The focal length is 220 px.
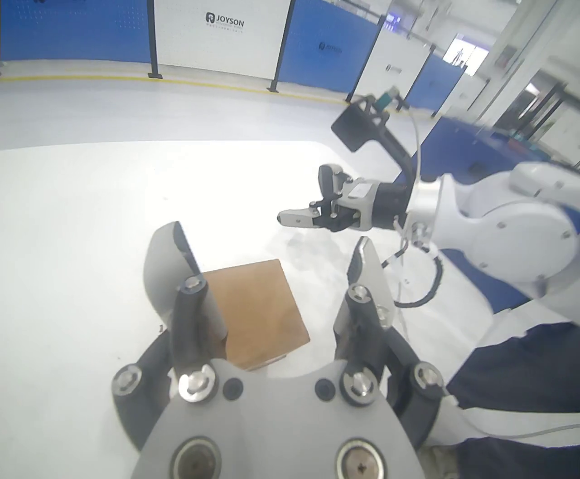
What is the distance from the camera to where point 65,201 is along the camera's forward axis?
0.294 meters

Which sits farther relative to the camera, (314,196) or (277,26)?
(277,26)

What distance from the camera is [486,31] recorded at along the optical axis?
3847 mm

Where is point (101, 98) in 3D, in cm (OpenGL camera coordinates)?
(-162.7, 126.4, -182.7)

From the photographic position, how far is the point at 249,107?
8.129ft

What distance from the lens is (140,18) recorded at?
75.24 inches

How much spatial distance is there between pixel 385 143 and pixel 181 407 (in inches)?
9.20

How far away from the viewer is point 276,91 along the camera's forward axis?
302.8 centimetres

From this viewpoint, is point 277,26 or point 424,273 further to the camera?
point 277,26

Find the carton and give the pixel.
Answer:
(257, 307)

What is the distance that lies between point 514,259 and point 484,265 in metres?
0.024

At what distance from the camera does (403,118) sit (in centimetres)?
410.3

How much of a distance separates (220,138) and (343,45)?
95.72 inches

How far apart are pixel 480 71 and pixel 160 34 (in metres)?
6.150

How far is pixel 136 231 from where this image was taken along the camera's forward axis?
0.295 metres

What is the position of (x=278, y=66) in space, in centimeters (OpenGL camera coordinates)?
(-4.5, 225.2, -275.9)

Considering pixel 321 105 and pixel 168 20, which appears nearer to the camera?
pixel 168 20

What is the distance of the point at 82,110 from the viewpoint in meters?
1.643
